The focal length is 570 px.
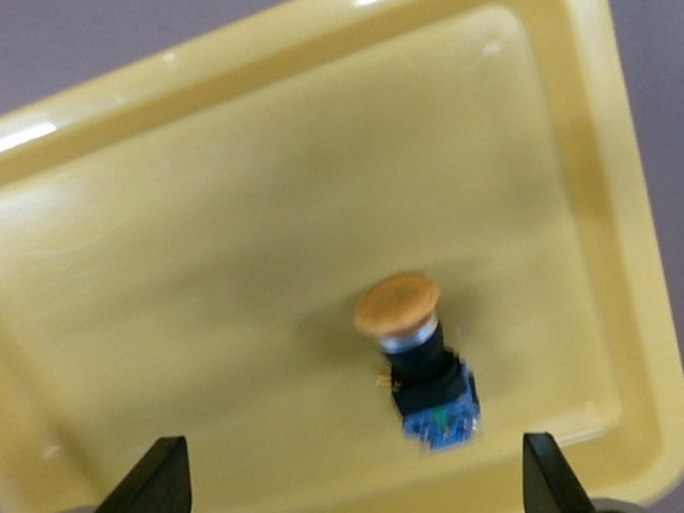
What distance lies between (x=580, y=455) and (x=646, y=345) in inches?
3.12

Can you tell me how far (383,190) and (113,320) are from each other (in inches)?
5.84

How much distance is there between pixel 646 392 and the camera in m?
0.25

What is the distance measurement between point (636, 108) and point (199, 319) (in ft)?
0.72

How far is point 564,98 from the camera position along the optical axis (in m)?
0.21

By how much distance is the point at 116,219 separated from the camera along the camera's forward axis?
266mm

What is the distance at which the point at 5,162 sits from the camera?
9.57 inches

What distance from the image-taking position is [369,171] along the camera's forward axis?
245 mm

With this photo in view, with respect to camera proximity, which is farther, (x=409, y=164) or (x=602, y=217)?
(x=409, y=164)

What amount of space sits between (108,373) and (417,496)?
0.17 meters

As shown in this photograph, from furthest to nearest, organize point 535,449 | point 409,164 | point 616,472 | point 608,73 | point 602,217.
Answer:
point 616,472
point 409,164
point 602,217
point 608,73
point 535,449

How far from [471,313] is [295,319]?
0.276 ft

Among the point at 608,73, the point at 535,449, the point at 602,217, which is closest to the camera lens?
the point at 535,449

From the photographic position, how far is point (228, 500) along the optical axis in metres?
0.33

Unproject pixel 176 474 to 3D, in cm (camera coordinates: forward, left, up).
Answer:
(14.6, 4.1, -5.4)

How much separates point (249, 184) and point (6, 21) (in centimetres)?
11.5

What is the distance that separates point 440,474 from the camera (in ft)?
1.00

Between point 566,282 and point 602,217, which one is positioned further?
point 566,282

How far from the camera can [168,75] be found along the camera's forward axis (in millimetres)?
219

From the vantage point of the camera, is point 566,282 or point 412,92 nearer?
point 412,92

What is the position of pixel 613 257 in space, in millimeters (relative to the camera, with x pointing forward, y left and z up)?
(226, -113, -1)

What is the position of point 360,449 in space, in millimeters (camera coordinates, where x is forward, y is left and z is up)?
(304, -10, -102)

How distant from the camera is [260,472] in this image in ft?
1.04
